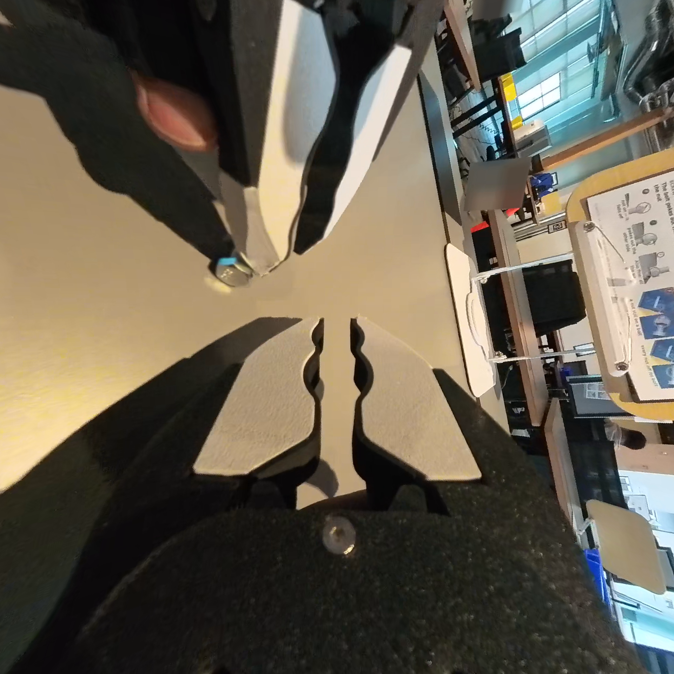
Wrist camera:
**Question:** How far does the point at (582,18) lie from the point of view of this shot?
**Answer:** roughly 492.8 cm

**Question:** Would you say the point at (126,282) lies more than 6 cm from where the camera is?
**Answer:** yes

**Question:** I need to know: is the point at (147,371) nearer the camera than the point at (520,125) is?
**Answer:** yes

**Question:** Please tell me whether the point at (302,506) or the point at (481,341) is farther from the camera.
**Answer:** the point at (481,341)

**Question:** What's the length of the vector from the point at (126,282) to the point at (481,341)?
**Answer:** roughly 46.5 cm

**Question:** Estimate the distance between the camera and the point at (383,54).
**Answer:** roughly 9.3 cm

